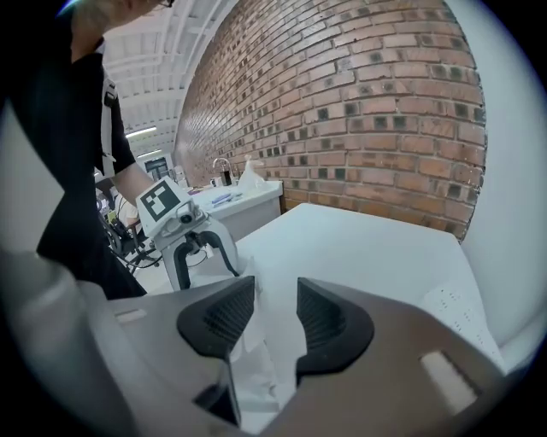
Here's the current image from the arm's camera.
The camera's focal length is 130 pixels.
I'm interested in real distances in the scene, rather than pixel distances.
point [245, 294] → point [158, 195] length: 0.21 meters
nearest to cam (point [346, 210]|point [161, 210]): point [161, 210]
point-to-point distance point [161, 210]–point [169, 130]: 5.79 meters
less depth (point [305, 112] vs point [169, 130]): point [305, 112]
